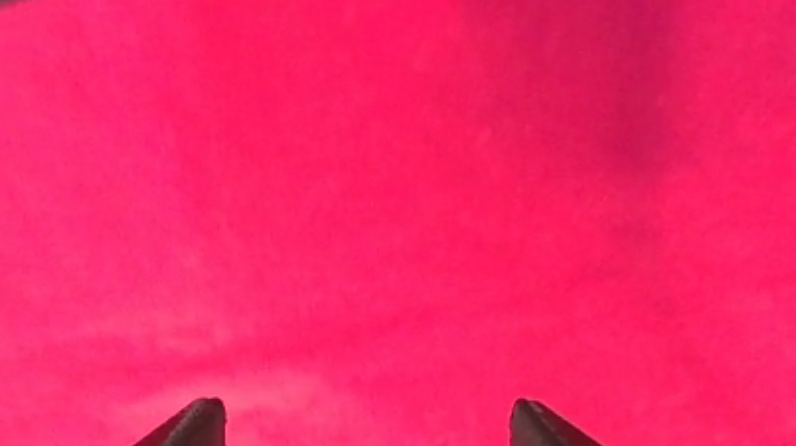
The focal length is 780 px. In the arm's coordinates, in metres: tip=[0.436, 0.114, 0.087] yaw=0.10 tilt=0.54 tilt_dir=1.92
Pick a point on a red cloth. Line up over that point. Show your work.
Red cloth: pixel (599, 127)
Where the gripper would land: (405, 297)
Offset right in the picture ≈ 0.049 m
Offset up in the picture ≈ 0.047 m
Picture right, in the arm's axes = (cos(yaw), sin(yaw)) = (cos(0.10), sin(0.10)) = (0.995, 0.100)
Picture up, in the arm's axes = (-sin(yaw), cos(yaw)) = (-0.100, 0.995)
Move = offset right × picture right + offset up × picture up = 0.049 × (0.995, 0.100) + 0.047 × (-0.100, 0.995) = (0.044, 0.052) m
New position = tip + move = (0.436, 0.114) + (0.044, 0.052) = (0.480, 0.166) m
Distance to move = √(0.044² + 0.052²) = 0.068 m
Lined up already (within 0.02 m)? 0.068 ≥ 0.02, so no
